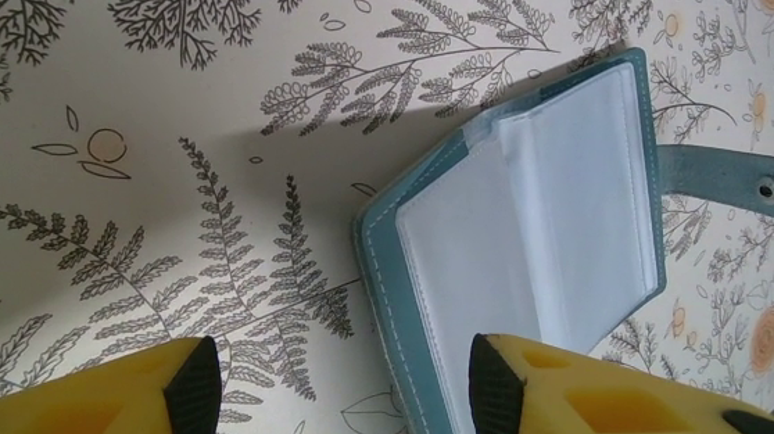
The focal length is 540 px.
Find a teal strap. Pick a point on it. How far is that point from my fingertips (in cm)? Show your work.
Where the fingertips would meet: at (345, 359), depth ≈ 9.4 cm
Teal strap: at (719, 182), depth ≈ 18.9 cm
Ahead = object depth − fingertip depth = 18.9 − 9.4 = 9.5 cm
Right of the fingertips ≈ 13.4 cm
Down from the fingertips ≈ -2.7 cm
Total distance = √(ahead² + right² + down²) = √(9.5² + 13.4² + (-2.7)²) = 16.6 cm
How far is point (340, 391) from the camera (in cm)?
15.0
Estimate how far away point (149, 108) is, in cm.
11.5
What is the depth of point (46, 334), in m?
0.109
